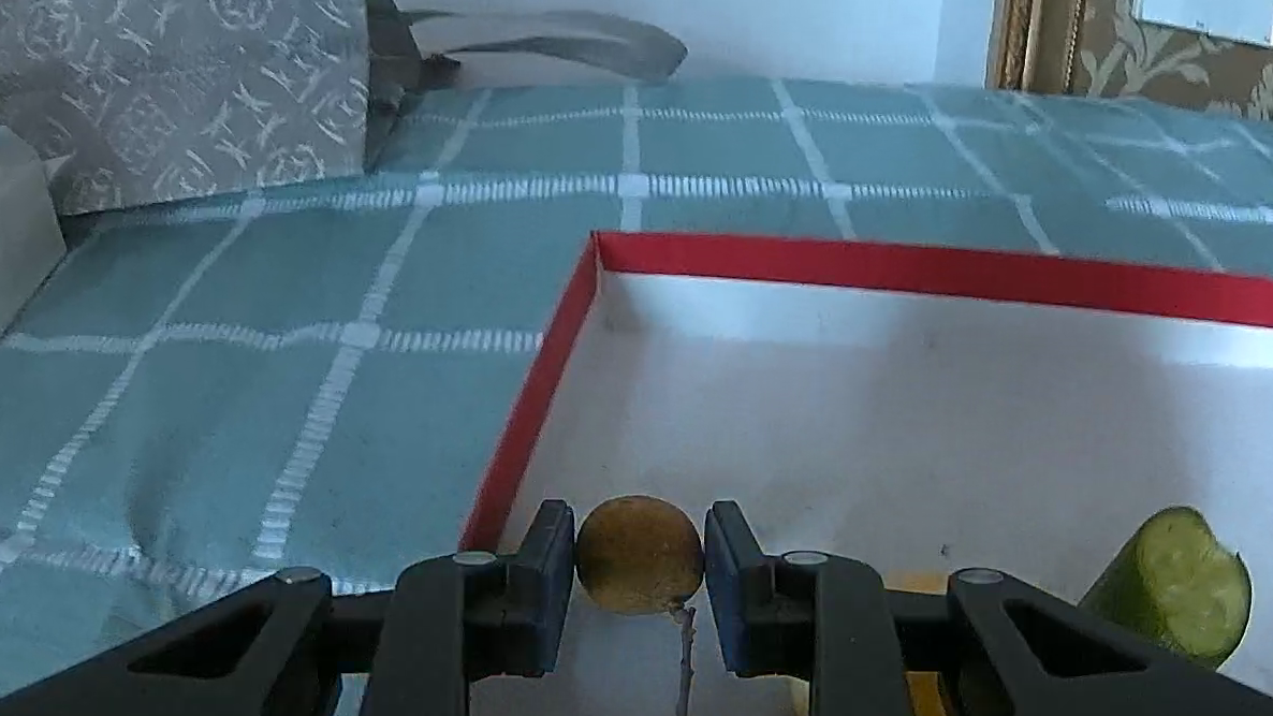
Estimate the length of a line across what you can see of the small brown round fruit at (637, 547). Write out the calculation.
Actual span ≈ 2.2 cm
Opposite edges: (632, 496), (645, 613)
Span in the image = √((645 - 632)² + (613 - 496)²) = 118 px
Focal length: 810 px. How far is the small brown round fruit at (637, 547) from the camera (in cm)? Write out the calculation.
Distance from the camera = focal length · actual span / span in the image = 810 · 2.2 / 118 = 15.1 cm
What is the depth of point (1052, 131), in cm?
43.8
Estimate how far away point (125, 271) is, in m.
0.303
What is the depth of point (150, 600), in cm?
16.5
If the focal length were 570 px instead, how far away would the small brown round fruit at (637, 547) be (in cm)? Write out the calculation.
Distance from the camera = focal length · actual span / span in the image = 570 · 2.2 / 118 = 10.6 cm
